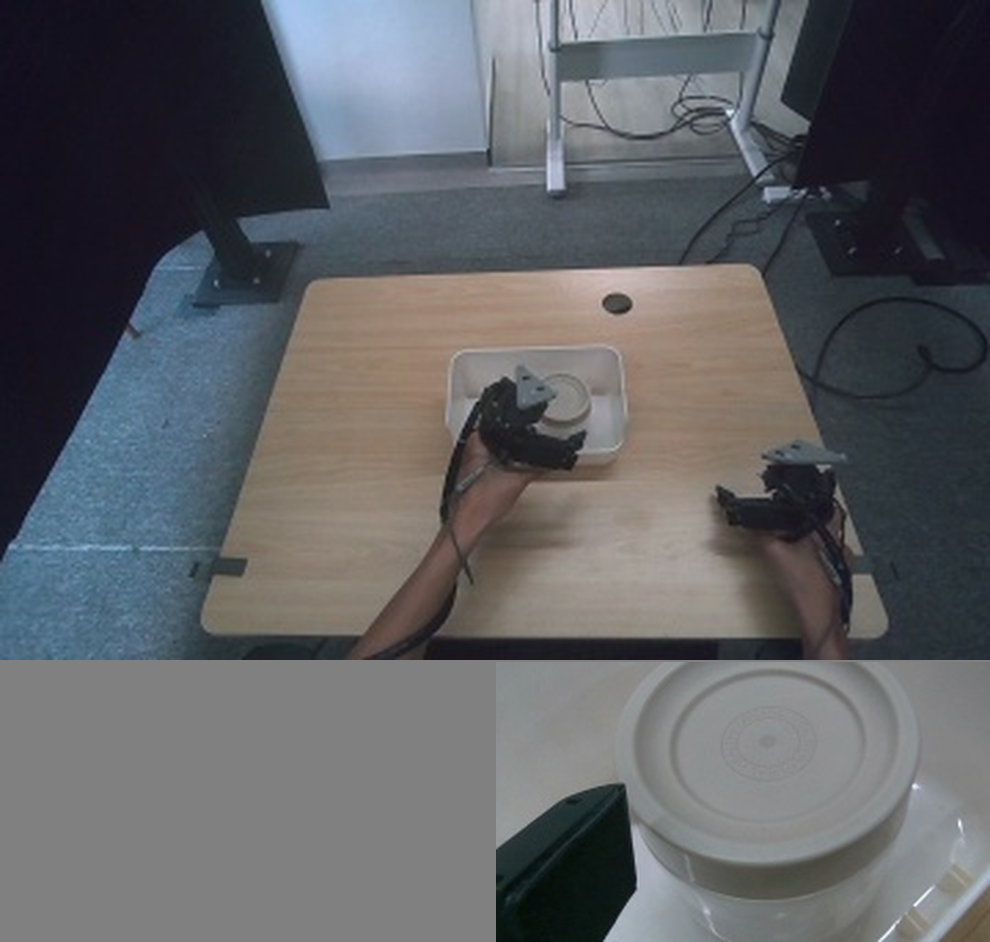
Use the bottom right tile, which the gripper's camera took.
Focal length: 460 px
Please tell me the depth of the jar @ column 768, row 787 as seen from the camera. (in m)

0.114 metres

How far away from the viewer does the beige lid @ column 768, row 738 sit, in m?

0.122 metres

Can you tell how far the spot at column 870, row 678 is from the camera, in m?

0.124 metres

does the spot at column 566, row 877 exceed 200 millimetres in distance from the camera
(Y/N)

N

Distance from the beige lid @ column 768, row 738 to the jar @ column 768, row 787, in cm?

1.6 centimetres

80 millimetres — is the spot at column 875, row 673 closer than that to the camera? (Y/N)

N

